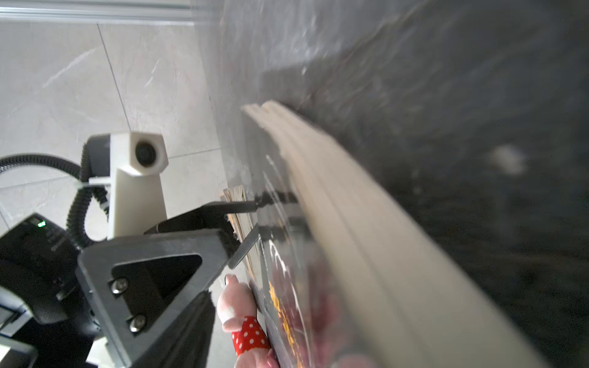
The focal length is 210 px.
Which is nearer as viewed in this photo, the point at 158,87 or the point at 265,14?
the point at 265,14

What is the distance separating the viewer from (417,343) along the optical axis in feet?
0.192

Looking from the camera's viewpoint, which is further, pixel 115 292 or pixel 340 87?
pixel 115 292

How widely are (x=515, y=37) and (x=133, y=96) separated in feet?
1.869

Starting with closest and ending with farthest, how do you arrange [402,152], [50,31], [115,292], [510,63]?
[510,63]
[402,152]
[115,292]
[50,31]

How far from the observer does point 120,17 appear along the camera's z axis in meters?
0.406

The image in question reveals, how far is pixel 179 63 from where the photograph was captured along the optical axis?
0.462m

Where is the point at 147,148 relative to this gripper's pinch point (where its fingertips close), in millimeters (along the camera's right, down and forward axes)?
(-101, -76, 61)

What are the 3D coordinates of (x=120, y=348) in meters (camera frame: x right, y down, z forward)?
(-0.084, 0.080, 0.106)

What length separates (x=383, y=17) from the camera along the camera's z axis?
56mm

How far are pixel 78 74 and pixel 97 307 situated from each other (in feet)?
1.655

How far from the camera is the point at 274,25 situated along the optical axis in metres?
0.110

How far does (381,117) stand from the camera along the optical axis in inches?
2.52

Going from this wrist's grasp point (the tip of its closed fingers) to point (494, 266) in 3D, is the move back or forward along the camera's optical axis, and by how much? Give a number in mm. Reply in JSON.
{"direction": "back", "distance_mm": 48}

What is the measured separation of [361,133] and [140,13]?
0.547 m

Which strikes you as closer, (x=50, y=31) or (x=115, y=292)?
(x=115, y=292)

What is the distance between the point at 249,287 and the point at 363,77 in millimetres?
529

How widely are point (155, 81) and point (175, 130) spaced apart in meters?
0.104

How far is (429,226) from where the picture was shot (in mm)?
58

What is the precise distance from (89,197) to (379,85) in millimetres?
193

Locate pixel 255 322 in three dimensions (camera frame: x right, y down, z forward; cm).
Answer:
(-5.9, 27.5, 43.5)

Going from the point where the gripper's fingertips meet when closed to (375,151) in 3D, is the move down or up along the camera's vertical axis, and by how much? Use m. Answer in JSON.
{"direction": "up", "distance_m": 0.061}

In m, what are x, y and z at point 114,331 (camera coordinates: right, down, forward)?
(-0.086, 0.071, 0.105)

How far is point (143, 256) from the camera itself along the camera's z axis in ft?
0.342

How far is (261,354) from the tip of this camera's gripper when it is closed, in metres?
0.386

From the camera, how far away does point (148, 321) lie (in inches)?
4.34

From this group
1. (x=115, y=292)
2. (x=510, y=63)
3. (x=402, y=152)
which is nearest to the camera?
(x=510, y=63)
